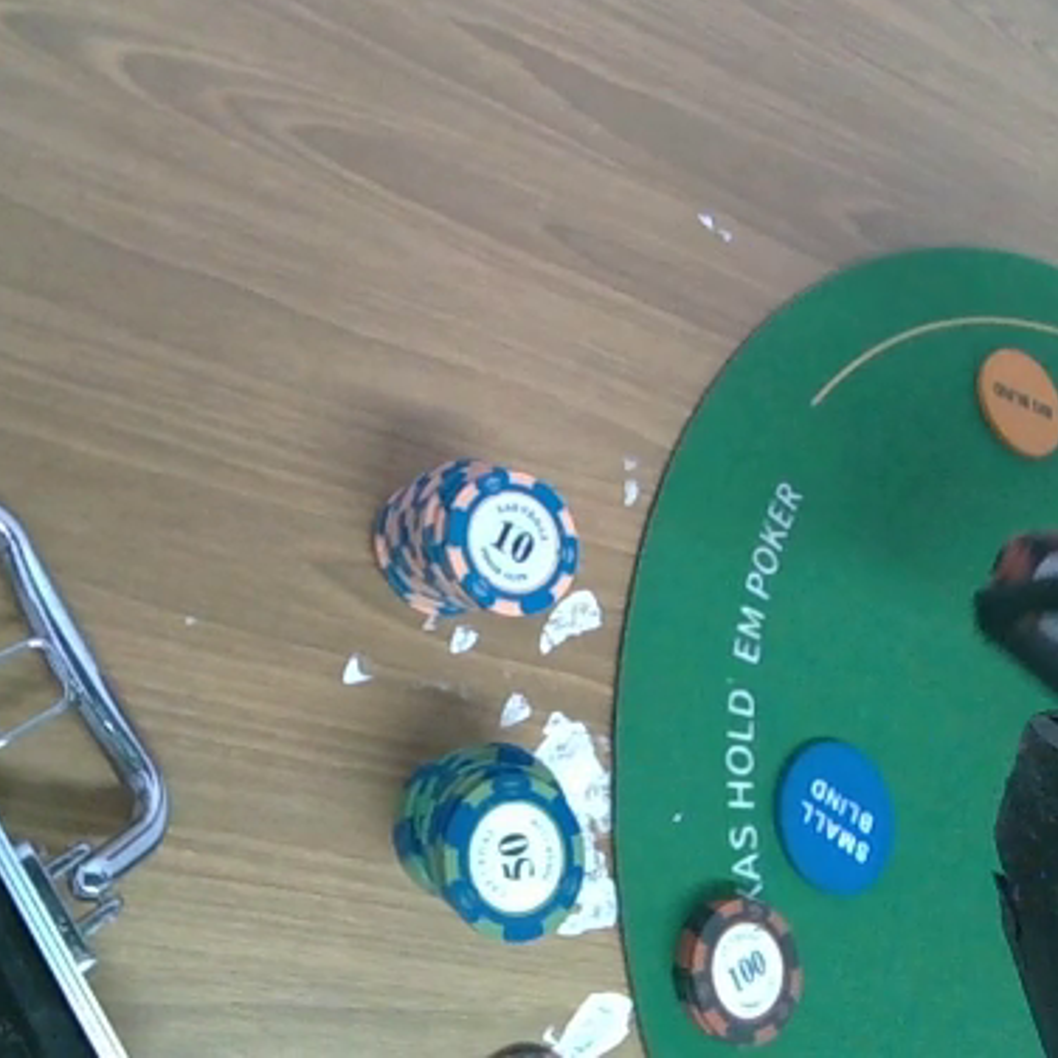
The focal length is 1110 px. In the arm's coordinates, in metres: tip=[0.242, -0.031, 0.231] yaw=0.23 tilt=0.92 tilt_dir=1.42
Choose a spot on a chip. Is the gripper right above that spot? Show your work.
Chip: at (738, 972)
Going straight down, the gripper lands at: (102, 826)
Offset right in the picture ≈ 0.187 m
Offset up in the picture ≈ -0.041 m
Picture right, in the arm's axes = (cos(yaw), sin(yaw)) = (cos(0.23), sin(0.23)) = (0.974, 0.228)
Picture up, in the arm's axes = (-sin(yaw), cos(yaw)) = (-0.228, 0.974)
Move = offset right × picture right + offset up × picture up = 0.187 × (0.974, 0.228) + (-0.041) × (-0.228, 0.974) = (0.191, 0.003) m
New position = tip + move = (0.242, -0.031) + (0.191, 0.003) = (0.433, -0.028) m
Length of the move = √(0.191² + 0.003²) = 0.191 m
Lined up (within 0.02 m)? 0.191 ≥ 0.02, so no
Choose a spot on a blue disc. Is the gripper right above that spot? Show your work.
Blue disc: at (837, 820)
Going straight down, the gripper lands at: (102, 826)
Offset right in the picture ≈ 0.237 m
Offset up in the picture ≈ 0.002 m
Picture right, in the arm's axes = (cos(yaw), sin(yaw)) = (cos(0.23), sin(0.23)) = (0.974, 0.228)
Picture up, in the arm's axes = (-sin(yaw), cos(yaw)) = (-0.228, 0.974)
Move = offset right × picture right + offset up × picture up = 0.237 × (0.974, 0.228) + 0.002 × (-0.228, 0.974) = (0.230, 0.056) m
New position = tip + move = (0.242, -0.031) + (0.230, 0.056) = (0.472, 0.025) m
Length of the move = √(0.230² + 0.056²) = 0.237 m
Lined up (within 0.02 m)? 0.237 ≥ 0.02, so no
